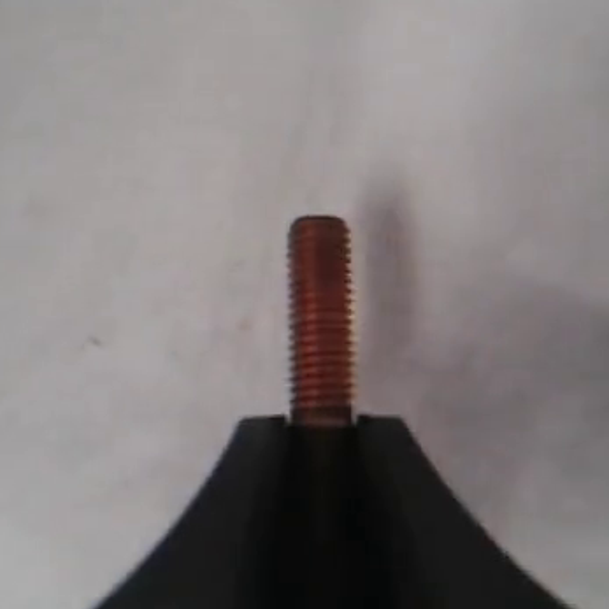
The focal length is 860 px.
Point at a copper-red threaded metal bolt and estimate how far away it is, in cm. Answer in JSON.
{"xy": [320, 316], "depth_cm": 11.7}
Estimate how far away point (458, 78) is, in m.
0.157
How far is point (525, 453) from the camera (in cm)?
16.0
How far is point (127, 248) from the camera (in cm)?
17.8
